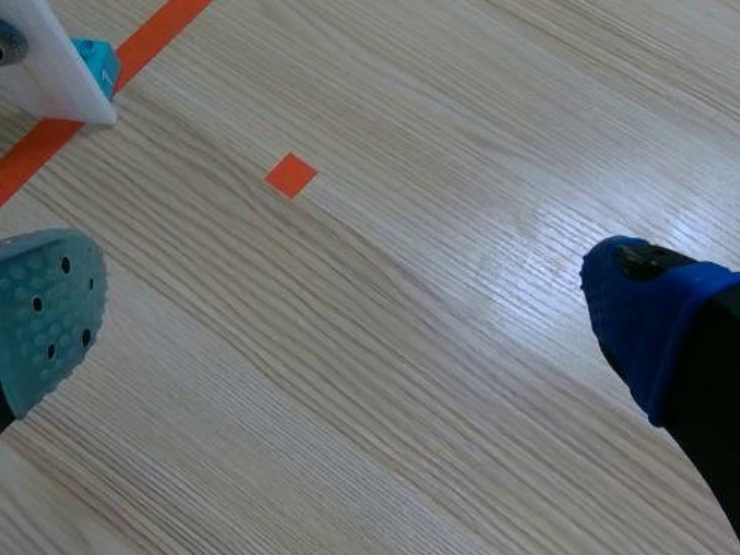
From the camera, how far is the spot at 56,202 in millimeters?
Answer:
298
Estimate depth: the spot at 351,400. (in millimeters)
Answer:
273
So how far away from us is the spot at 485,509 in this picture in millimeters?
Answer:
261
